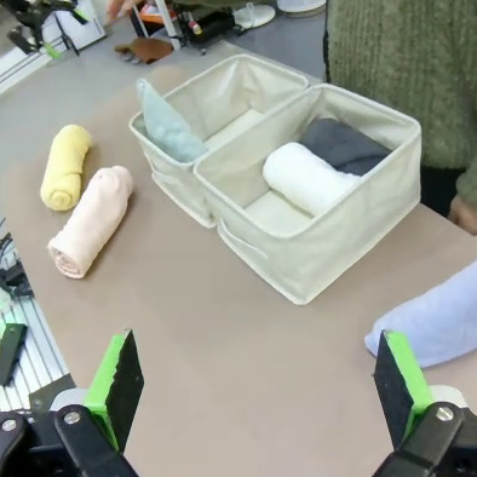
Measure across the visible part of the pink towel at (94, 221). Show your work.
Physical span ≈ 7.9 cm
Endpoints: (75, 209), (112, 233)
Span in pixels = √((112 - 75)² + (233 - 209)²) = 44 px
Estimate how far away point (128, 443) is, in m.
0.534
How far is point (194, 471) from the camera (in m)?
0.493
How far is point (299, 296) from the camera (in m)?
0.599
